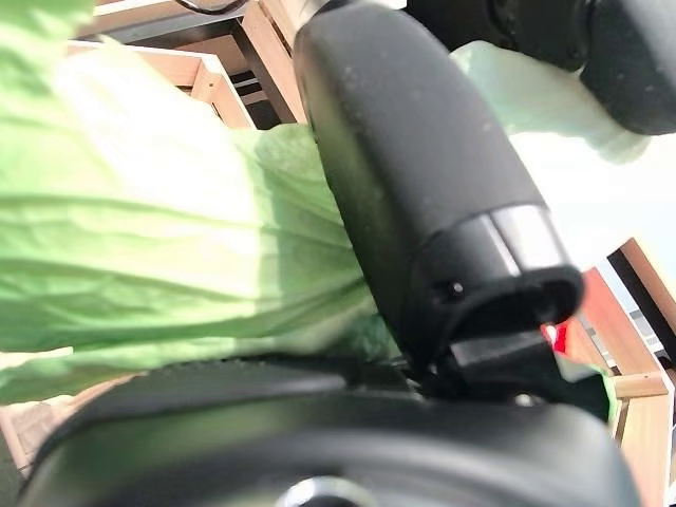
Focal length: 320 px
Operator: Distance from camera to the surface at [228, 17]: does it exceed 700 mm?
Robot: no
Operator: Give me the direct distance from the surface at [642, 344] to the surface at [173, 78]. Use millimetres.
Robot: around 898 mm
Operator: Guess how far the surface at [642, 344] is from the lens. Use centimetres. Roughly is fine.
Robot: around 54 cm
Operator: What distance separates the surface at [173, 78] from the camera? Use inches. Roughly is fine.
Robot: around 20 in
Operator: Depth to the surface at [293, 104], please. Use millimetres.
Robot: around 485 mm
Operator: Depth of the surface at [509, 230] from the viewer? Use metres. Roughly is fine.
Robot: around 0.05 m
